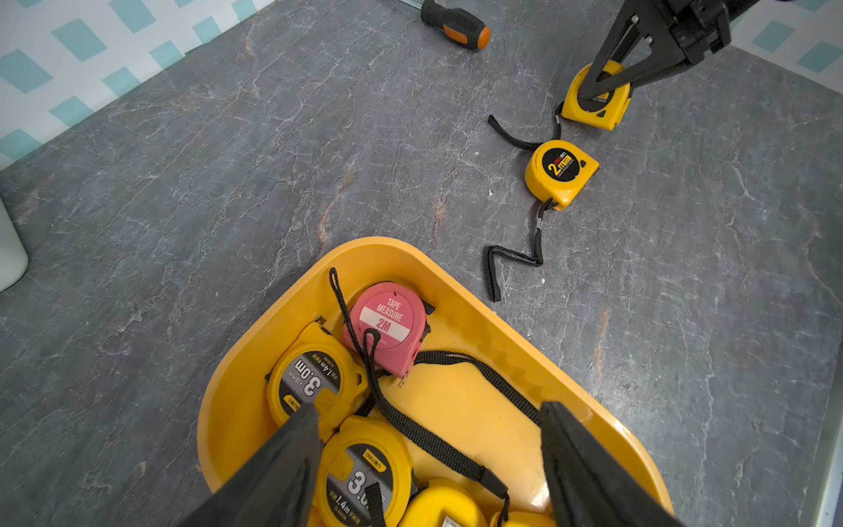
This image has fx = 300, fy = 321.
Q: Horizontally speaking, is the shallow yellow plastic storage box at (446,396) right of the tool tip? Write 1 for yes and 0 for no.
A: 1
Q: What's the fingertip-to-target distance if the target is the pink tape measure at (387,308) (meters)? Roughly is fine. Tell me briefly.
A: roughly 0.13 meters
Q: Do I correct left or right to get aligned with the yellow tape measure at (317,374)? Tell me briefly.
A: Left, that's it.
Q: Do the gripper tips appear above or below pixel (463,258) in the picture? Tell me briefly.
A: In the picture, the gripper tips are below pixel (463,258).
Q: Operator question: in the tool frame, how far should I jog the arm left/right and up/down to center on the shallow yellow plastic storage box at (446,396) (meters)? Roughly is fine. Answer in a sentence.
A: It's 0.02 meters to the right and 0.10 meters down in the gripper's frame.
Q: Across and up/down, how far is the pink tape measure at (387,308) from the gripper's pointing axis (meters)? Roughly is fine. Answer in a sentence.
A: To line the gripper up with the pink tape measure at (387,308) in its own frame, it should move 0.03 meters to the left and 0.05 meters down.
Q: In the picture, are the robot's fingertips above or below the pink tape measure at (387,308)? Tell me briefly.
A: The robot's fingertips appear below the pink tape measure at (387,308) in the picture.
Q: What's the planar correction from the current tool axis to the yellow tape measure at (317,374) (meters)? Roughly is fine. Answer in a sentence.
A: In the gripper frame, pointing the fingers straight at the yellow tape measure at (317,374) calls for a shift of 0.07 meters to the left and 0.07 meters down.
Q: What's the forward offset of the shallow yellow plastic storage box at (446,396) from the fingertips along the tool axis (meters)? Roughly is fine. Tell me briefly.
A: 0.09 meters or so.
